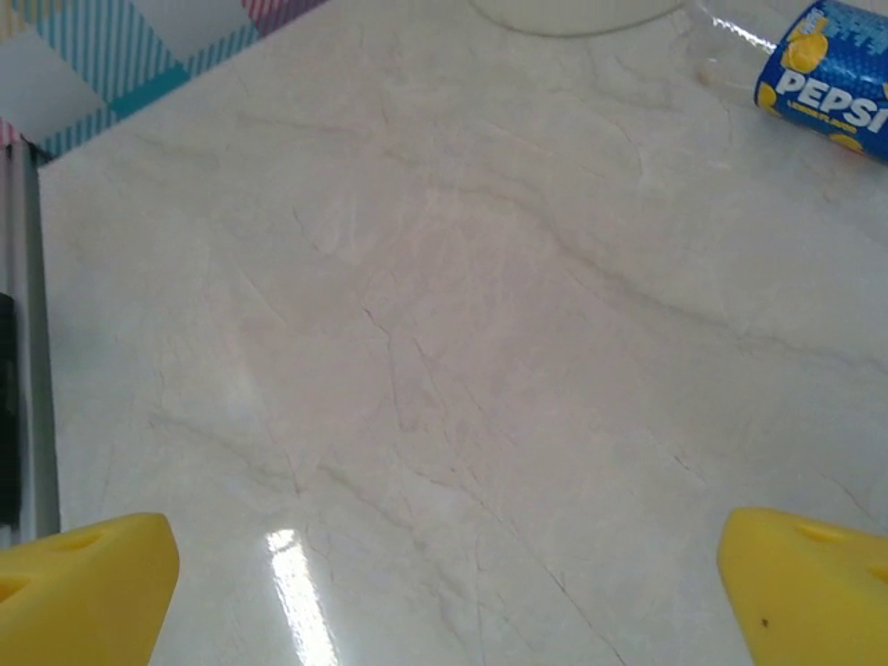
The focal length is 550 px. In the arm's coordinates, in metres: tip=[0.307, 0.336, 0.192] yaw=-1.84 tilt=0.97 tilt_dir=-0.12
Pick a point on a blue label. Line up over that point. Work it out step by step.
Blue label: pixel (824, 77)
Going straight down, the gripper lands at: (532, 594)
Error right in the image: about 0.171 m
Error up in the image: about 0.229 m
Image right, in the arm's axes = (cos(yaw), sin(yaw)) = (cos(-1.84), sin(-1.84)) = (-0.266, -0.964)
Image up, in the arm's axes = (-sin(yaw), cos(yaw)) = (0.964, -0.266)
Move = error right * image right + error up * image up = 0.171 * (-0.266, -0.964) + 0.229 * (0.964, -0.266) = (0.175, -0.226) m
Goal = tip + move = (0.307, 0.336) + (0.175, -0.226) = (0.482, 0.110) m
Distance to move = sqrt(0.175^2 + (-0.226)^2) = 0.286 m
Lined up before moving (within 0.02 m)? 0.286 >= 0.02, so no
